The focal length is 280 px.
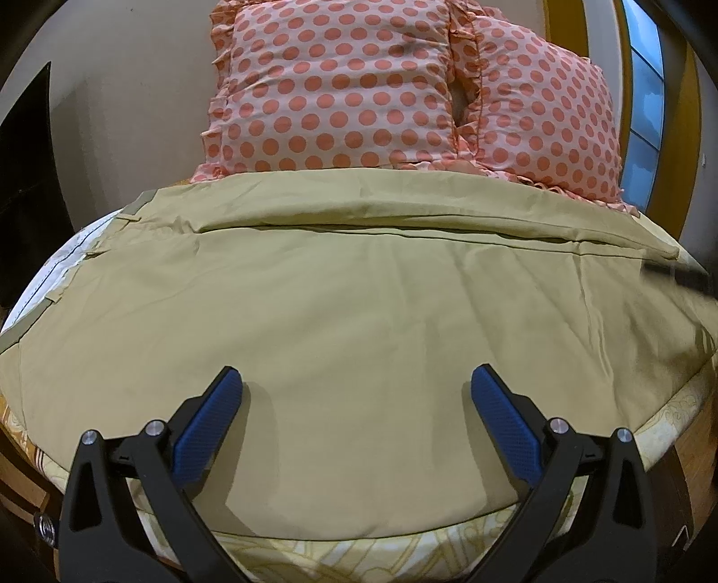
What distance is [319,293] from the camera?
0.16 m

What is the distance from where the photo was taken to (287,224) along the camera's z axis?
0.23 m

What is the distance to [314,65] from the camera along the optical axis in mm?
333

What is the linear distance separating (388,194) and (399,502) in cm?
28.1

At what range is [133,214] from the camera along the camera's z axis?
0.30 meters

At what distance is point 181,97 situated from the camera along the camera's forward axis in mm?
404

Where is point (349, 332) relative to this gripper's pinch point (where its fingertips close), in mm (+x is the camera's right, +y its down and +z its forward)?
(-4, -15, 10)

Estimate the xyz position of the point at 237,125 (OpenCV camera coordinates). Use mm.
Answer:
(-202, -281, 366)

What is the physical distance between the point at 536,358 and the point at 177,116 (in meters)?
0.74

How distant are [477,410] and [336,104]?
444 mm

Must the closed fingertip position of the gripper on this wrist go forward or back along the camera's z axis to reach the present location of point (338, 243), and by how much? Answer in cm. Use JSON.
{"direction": "forward", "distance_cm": 7.6}

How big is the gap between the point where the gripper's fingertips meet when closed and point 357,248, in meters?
0.10

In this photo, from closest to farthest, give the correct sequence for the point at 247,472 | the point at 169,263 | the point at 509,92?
the point at 247,472, the point at 169,263, the point at 509,92

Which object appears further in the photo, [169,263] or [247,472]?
[169,263]

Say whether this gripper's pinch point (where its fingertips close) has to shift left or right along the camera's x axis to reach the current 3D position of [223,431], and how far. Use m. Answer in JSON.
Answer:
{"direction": "left", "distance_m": 0.049}

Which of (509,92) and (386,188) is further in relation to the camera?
(509,92)

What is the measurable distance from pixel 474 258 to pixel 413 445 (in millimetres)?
146

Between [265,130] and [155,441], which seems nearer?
[155,441]

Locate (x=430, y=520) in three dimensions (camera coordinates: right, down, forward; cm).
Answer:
(2.4, 7.7, 6.8)

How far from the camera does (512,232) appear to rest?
8.77 inches

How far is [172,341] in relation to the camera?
12.8 cm

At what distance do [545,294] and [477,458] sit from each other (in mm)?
129

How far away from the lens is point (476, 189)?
29.9 cm

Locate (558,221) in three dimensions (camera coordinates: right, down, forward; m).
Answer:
(0.222, -0.080, 0.239)

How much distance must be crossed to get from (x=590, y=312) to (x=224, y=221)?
306 mm

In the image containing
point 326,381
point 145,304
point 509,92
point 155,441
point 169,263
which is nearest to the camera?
point 155,441

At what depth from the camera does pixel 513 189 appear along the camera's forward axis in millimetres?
294
